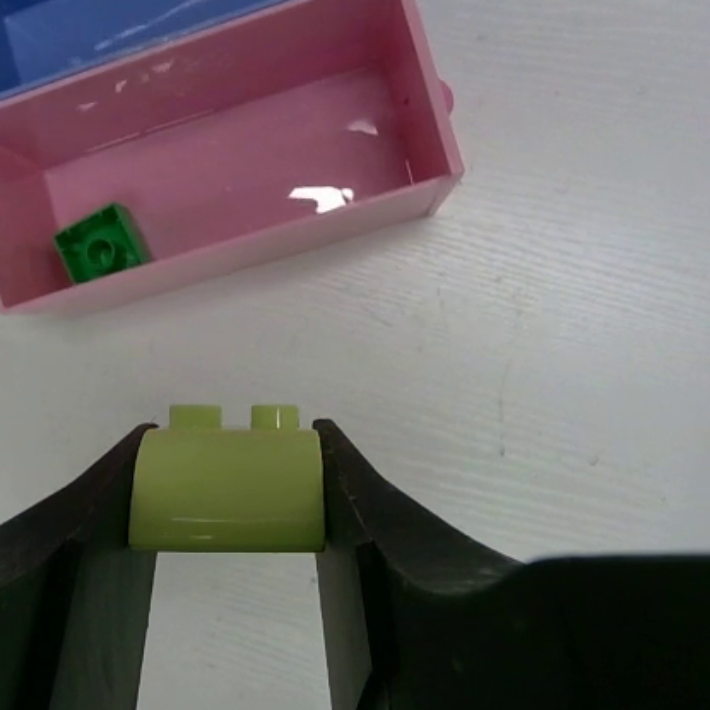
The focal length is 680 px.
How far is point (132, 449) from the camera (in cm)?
12.4
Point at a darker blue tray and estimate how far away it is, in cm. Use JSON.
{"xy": [24, 9], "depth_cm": 30.8}
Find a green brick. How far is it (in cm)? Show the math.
Position in the image: (100, 245)
Opposite edges: (66, 264), (136, 229)
Span in pixels = √((136 - 66)² + (264 - 229)²) = 78 px
True span ≈ 3.4 cm
Depth = focal length × true span / span in pixels = 680 × 3.4 / 78 = 29.6 cm
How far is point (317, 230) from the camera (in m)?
0.247
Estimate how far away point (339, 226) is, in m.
0.253
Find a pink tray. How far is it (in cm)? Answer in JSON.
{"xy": [286, 130], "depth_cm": 29.3}
